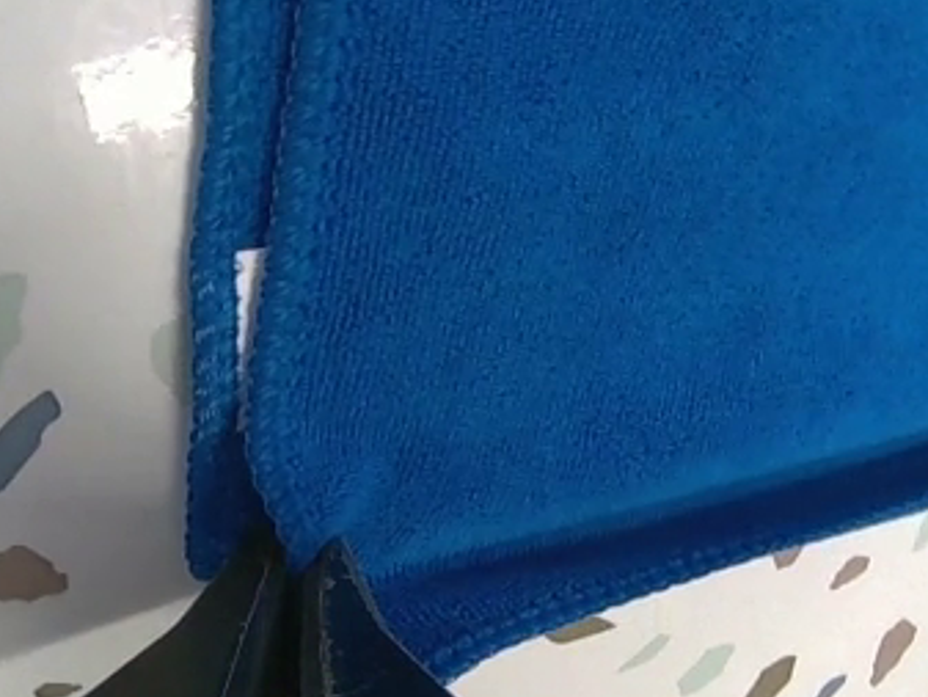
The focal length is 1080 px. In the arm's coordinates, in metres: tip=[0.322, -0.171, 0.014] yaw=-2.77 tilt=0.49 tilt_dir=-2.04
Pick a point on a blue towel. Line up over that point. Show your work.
Blue towel: at (722, 119)
Going straight down, the gripper lands at: (283, 536)
Error right in the picture ≈ 0.063 m
Error up in the picture ≈ 0.054 m
Picture right, in the arm's axes = (cos(yaw), sin(yaw)) = (cos(-2.77), sin(-2.77)) = (-0.932, -0.363)
Picture up, in the arm's axes = (-sin(yaw), cos(yaw)) = (0.363, -0.932)
Move = error right × picture right + error up × picture up = 0.063 × (-0.932, -0.363) + 0.054 × (0.363, -0.932) = (-0.039, -0.073) m
New position = tip + move = (0.322, -0.171) + (-0.039, -0.073) = (0.283, -0.244) m
Length of the move = √((-0.039)² + (-0.073)²) = 0.083 m
Lined up before the move (within 0.02 m)? 0.083 ≥ 0.02, so no
